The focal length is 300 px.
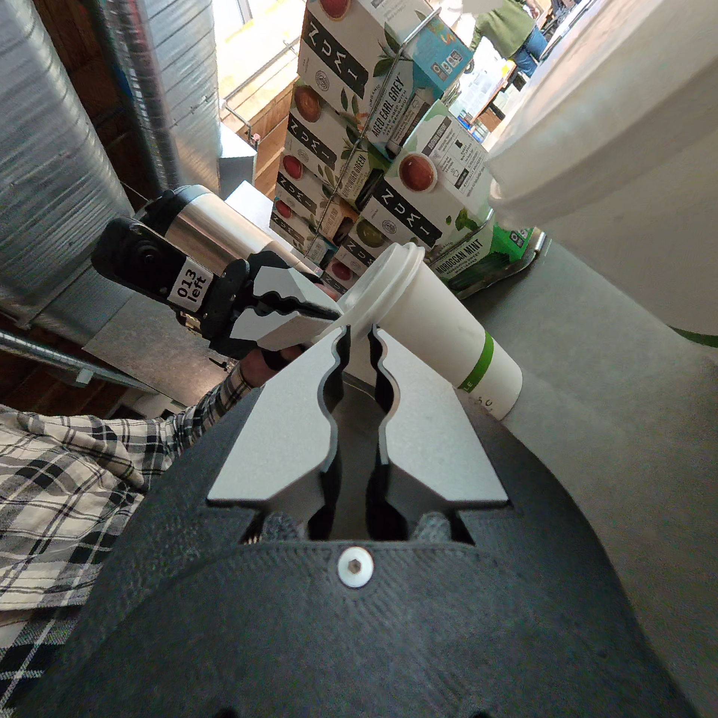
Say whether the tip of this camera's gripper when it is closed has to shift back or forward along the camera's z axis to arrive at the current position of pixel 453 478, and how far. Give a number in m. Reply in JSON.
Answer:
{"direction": "back", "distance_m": 0.085}

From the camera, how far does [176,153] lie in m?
2.15

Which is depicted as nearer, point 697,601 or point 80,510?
point 697,601

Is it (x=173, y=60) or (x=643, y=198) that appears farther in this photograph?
(x=173, y=60)

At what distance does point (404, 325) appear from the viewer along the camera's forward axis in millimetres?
152

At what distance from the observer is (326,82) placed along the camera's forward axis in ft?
0.97

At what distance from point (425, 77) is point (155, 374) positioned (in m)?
1.81

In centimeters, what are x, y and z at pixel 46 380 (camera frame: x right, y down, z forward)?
(-382.6, 25.9, 368.9)

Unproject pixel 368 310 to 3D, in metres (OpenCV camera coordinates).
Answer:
(0.005, -0.023, 0.147)

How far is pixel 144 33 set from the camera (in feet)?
4.79

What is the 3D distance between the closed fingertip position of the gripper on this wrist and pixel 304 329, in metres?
0.05

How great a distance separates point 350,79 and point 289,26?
621.3 cm

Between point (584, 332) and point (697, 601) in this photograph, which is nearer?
point (697, 601)

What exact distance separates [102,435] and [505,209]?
445mm

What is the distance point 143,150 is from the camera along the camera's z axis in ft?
6.95

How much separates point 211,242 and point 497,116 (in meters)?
5.76

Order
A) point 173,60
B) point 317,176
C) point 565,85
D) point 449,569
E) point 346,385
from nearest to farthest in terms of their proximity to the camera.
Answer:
1. point 449,569
2. point 565,85
3. point 317,176
4. point 346,385
5. point 173,60

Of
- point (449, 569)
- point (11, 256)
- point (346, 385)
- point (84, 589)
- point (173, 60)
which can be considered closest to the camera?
point (449, 569)

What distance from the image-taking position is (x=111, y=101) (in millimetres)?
2236

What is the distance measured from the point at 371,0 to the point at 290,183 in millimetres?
228

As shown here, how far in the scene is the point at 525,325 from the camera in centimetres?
22.4

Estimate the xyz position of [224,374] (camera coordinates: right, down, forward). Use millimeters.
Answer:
(-783, 93, 1755)

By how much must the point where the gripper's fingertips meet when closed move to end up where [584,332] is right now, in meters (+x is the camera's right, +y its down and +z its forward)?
(0.130, 0.000, 0.022)

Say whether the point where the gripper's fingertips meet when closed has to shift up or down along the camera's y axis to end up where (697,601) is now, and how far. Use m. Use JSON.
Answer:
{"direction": "down", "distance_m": 0.084}

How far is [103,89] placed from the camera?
7.261 feet

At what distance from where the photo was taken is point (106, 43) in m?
1.49

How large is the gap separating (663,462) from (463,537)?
0.10 metres
